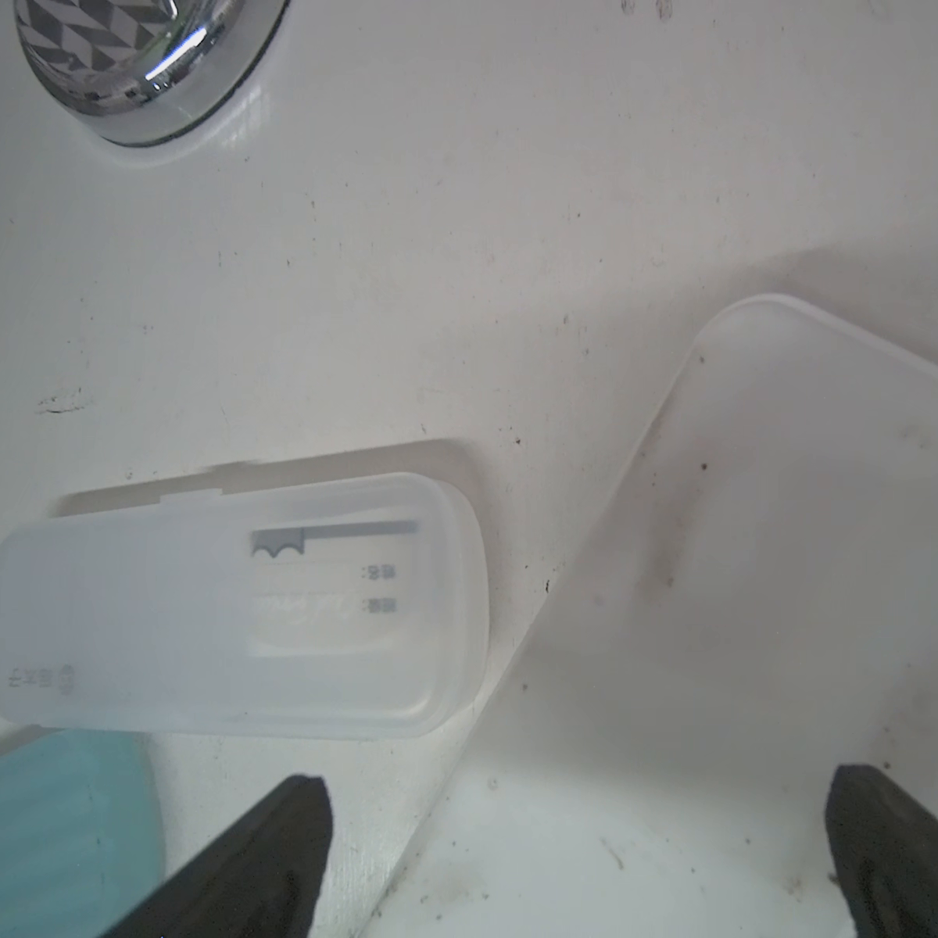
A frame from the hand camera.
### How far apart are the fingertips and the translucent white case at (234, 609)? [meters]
0.136

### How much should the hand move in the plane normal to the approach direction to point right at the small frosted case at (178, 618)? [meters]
0.129 left / 0.036 down

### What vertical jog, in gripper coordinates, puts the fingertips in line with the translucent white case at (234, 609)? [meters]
0.029 down

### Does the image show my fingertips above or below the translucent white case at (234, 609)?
below

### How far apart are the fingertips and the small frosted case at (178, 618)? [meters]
0.158

